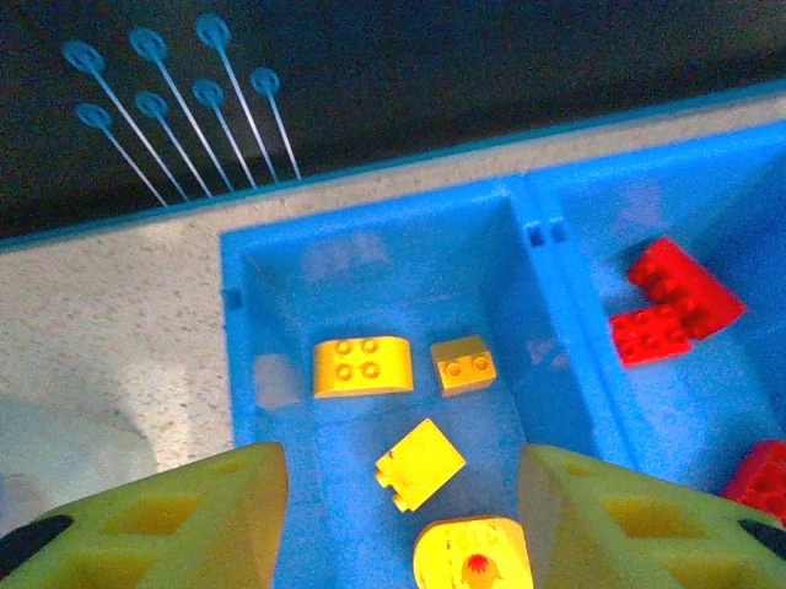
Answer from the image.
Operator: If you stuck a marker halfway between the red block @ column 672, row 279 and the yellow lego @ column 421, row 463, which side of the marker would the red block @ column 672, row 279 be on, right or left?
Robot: Right.
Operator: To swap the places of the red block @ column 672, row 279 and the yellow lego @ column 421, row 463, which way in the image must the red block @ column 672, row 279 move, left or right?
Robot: Left.
